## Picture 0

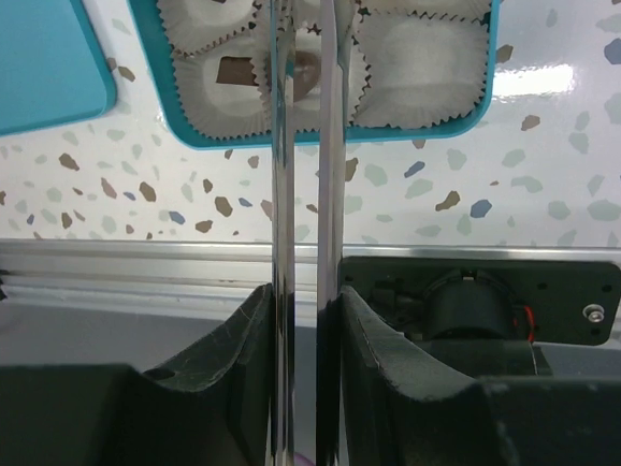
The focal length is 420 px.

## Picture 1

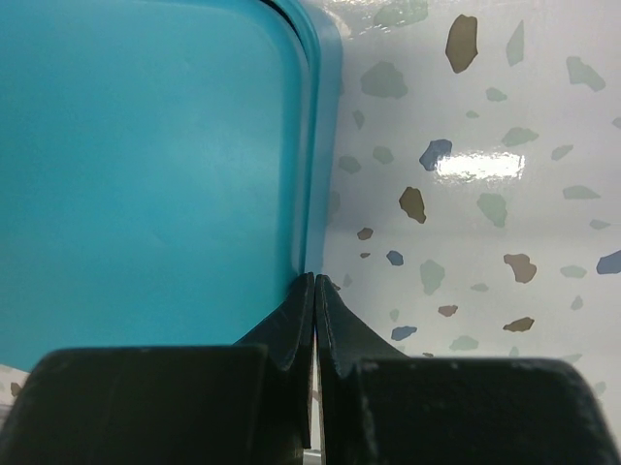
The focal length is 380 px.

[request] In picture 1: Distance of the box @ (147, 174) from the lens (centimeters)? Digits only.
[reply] 12.8
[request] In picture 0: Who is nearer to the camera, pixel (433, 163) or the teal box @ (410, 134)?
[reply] teal box @ (410, 134)
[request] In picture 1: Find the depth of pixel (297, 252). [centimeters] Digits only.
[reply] 13.5
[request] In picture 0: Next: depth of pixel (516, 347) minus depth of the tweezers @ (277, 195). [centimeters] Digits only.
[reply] 8.0
